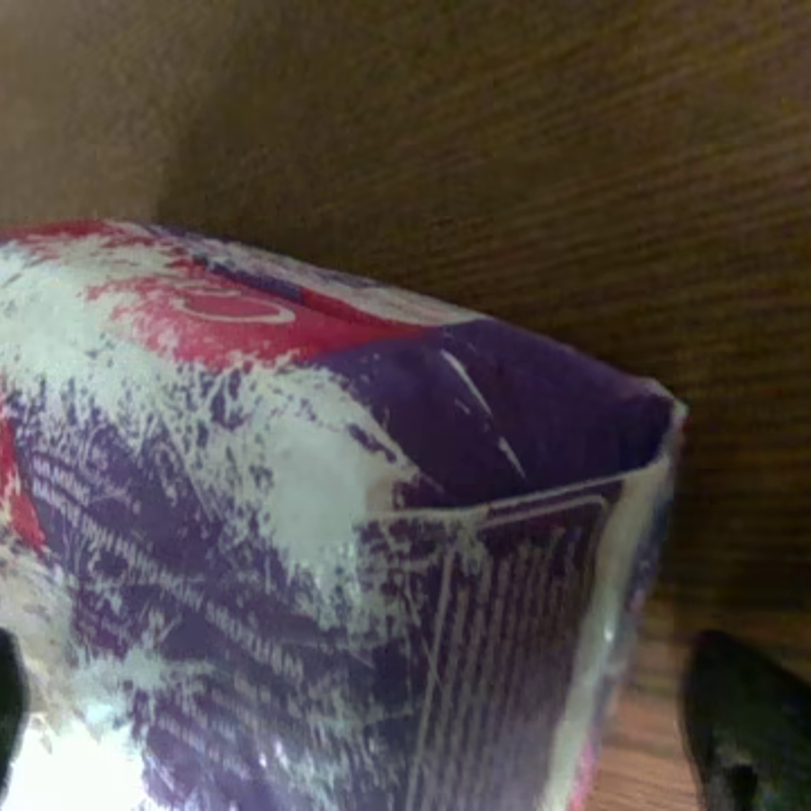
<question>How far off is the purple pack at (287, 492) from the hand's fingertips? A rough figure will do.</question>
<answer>~0.04 meters.</answer>
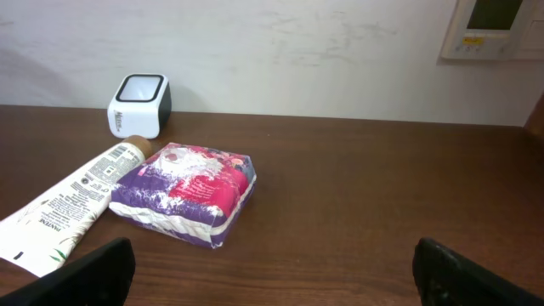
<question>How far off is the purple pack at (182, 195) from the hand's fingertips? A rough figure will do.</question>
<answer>~0.21 meters.</answer>
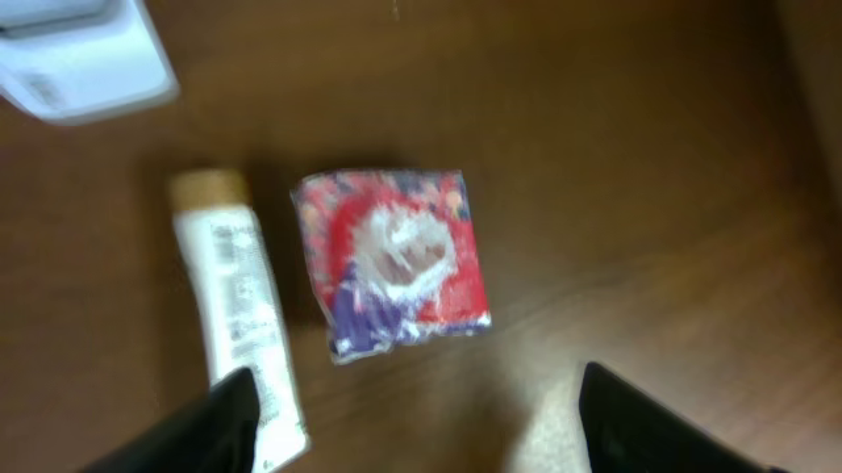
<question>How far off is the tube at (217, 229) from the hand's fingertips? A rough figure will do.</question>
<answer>~0.23 meters.</answer>
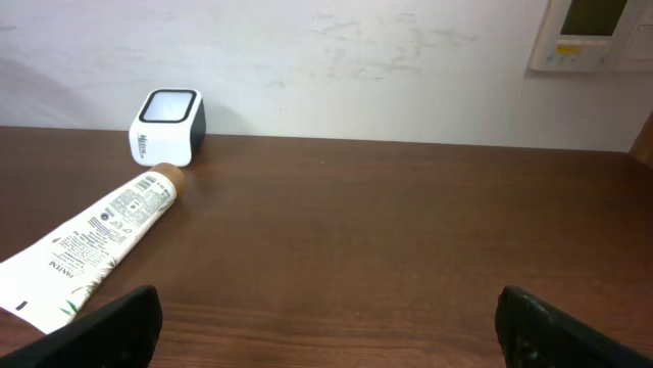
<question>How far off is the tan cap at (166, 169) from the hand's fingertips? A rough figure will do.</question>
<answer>~0.37 meters.</answer>
